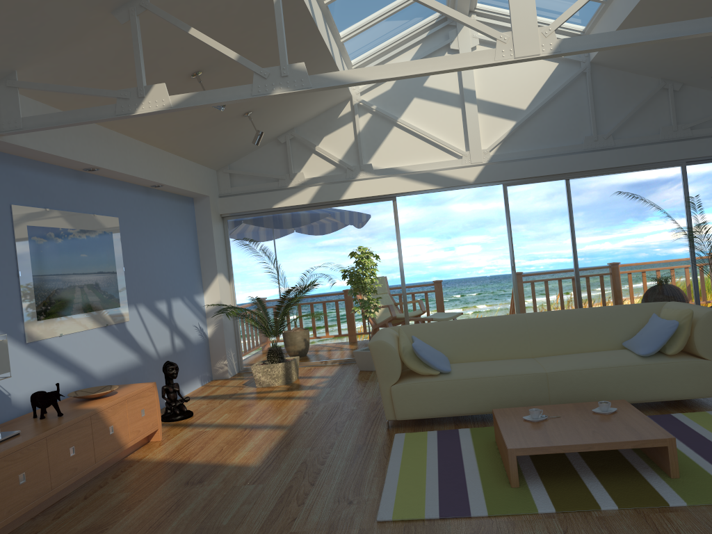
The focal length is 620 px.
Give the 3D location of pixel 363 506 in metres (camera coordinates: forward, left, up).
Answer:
(3.08, -0.04, -1.20)

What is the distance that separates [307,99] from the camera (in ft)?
22.5

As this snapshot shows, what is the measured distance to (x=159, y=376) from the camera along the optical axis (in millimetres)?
6048

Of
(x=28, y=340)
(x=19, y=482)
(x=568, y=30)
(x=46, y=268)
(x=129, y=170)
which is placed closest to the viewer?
(x=19, y=482)

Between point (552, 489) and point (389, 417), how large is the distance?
158 cm

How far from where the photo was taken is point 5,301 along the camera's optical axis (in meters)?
4.00

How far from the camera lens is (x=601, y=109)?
23.6ft

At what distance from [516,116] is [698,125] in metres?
2.04

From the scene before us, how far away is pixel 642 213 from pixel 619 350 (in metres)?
3.08

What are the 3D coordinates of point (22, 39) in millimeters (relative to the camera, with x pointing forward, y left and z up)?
(3550, 1919, 1307)

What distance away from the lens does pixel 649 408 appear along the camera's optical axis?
4.27 m

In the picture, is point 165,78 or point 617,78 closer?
point 165,78

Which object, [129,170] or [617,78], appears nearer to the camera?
[129,170]

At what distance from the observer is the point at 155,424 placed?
4.73m

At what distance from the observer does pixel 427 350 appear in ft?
14.9

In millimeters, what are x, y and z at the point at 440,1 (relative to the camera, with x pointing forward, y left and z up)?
(6925, -949, 2979)

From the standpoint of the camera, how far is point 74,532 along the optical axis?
3.14m

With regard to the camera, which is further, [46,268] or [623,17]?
[623,17]

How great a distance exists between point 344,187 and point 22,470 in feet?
16.3

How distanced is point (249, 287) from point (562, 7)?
4840 mm

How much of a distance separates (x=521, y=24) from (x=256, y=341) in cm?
539

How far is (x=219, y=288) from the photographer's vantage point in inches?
291

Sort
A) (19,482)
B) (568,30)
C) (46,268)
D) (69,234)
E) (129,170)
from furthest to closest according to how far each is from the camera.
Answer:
(568,30)
(129,170)
(69,234)
(46,268)
(19,482)
